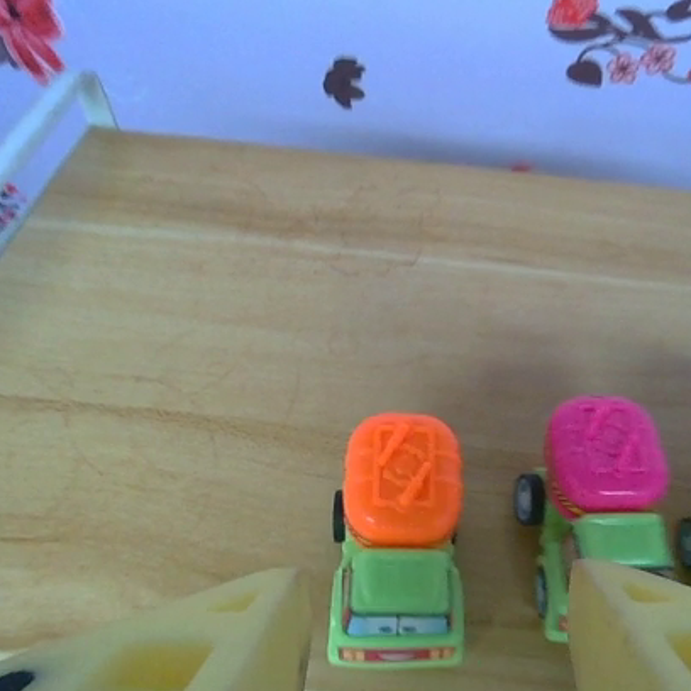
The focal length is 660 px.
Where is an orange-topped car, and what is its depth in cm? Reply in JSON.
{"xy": [398, 602], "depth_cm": 13.3}
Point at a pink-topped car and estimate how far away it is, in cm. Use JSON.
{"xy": [598, 486], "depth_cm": 14.3}
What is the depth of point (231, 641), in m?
0.068
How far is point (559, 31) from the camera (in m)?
0.430
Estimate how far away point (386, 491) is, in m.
0.138
